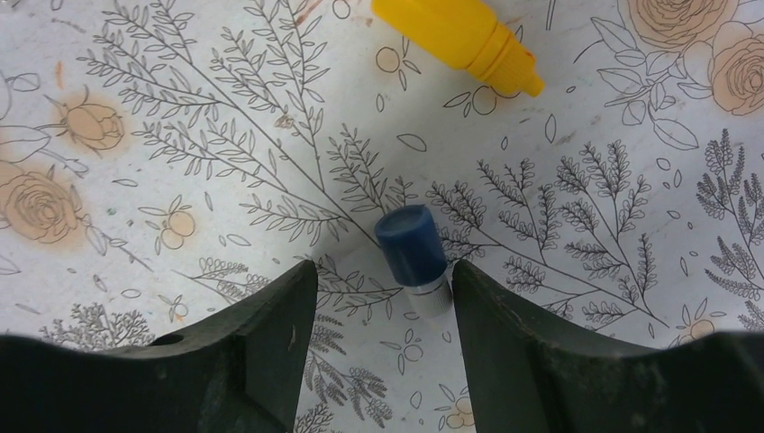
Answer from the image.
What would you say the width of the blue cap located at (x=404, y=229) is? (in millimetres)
20 mm
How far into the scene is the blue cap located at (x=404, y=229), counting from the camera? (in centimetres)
13.1 cm
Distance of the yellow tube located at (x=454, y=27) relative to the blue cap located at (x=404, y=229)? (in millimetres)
64 mm
